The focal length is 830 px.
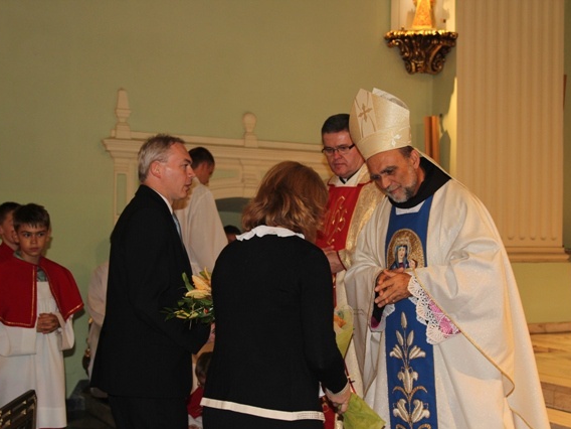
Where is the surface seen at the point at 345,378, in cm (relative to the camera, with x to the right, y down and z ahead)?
(19, 51, 259)

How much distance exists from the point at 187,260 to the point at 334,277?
119 cm

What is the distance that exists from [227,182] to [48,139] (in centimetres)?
168

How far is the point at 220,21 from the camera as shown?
7782mm

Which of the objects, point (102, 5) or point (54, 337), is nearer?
point (54, 337)

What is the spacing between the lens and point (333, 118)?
419cm

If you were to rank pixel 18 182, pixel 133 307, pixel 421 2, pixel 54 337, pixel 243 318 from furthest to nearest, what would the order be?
pixel 421 2
pixel 18 182
pixel 54 337
pixel 133 307
pixel 243 318

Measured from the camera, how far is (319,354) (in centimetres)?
244

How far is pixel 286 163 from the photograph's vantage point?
275 centimetres

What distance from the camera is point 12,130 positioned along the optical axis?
22.7ft

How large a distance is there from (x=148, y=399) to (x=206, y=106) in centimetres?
496

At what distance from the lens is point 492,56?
27.9ft

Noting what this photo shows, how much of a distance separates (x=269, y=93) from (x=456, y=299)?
17.0 ft

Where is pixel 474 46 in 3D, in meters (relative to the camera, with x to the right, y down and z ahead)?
(1.93, -1.70, 8.44)

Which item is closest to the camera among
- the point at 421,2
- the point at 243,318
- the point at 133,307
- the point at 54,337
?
the point at 243,318

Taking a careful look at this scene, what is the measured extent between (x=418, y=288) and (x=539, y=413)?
67 cm

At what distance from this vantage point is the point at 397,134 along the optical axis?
3.36m

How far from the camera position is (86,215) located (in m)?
7.17

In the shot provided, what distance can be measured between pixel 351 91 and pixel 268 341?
622 cm

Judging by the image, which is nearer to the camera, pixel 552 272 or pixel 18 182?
pixel 18 182

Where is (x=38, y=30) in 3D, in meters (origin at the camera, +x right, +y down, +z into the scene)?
(-2.08, -1.55, 7.01)

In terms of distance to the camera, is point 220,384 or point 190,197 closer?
point 220,384

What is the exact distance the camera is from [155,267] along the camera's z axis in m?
3.04
